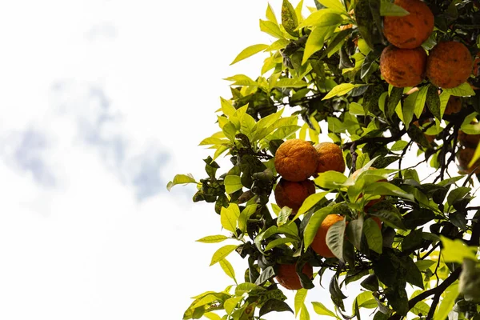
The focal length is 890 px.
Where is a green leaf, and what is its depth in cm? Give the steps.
Location: (387, 190)
Edges: (366, 187), (413, 196)
Apparent size = sqrt((413 - 366)^2 + (196 - 187)^2) = 48 px
Actual size ≈ 6.9 cm
Depth = focal length * actual size / apparent size = 890 * 6.9 / 48 = 127.9 cm
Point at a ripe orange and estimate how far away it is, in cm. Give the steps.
Location: (403, 66)
Edges: (380, 64), (425, 67)
Apparent size = sqrt((425 - 380)^2 + (67 - 64)^2) = 45 px
Actual size ≈ 6.8 cm
Depth = focal length * actual size / apparent size = 890 * 6.8 / 45 = 134.5 cm
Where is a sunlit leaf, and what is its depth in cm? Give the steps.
Location: (249, 52)
Edges: (230, 63), (267, 45)
Apparent size = sqrt((267 - 230)^2 + (63 - 45)^2) = 41 px
Actual size ≈ 7.4 cm
Depth = focal length * actual size / apparent size = 890 * 7.4 / 41 = 160.6 cm
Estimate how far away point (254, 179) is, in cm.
151.3
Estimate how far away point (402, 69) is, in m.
1.34
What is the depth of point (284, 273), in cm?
151.9
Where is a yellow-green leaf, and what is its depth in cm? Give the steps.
Location: (341, 90)
Edges: (322, 99), (364, 85)
Apparent size = sqrt((364 - 322)^2 + (99 - 85)^2) = 44 px
Actual size ≈ 7.9 cm
Depth = focal length * actual size / apparent size = 890 * 7.9 / 44 = 159.8 cm
